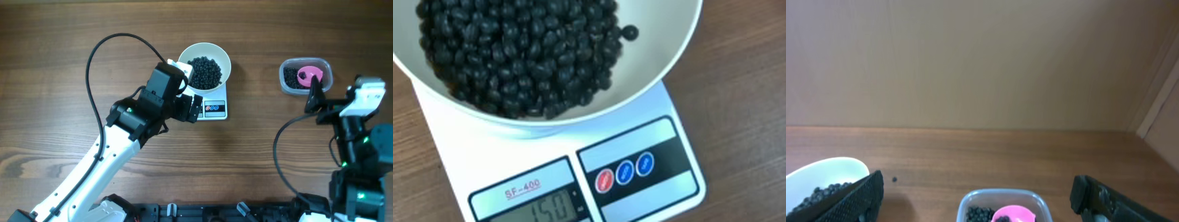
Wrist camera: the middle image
Camera distance of the small white rectangular digital scale @ column 640, row 202? Measure in centimeters. No need to be exact. Say it as you would aloud.
twenty-eight centimetres
In this image, is point column 447, row 26 over 50 centimetres away from the camera? Write 1 for yes and 0 for no.
0
does the camera sit more than 50 centimetres from point column 527, row 81
Write 1 for yes and 0 for no.
0
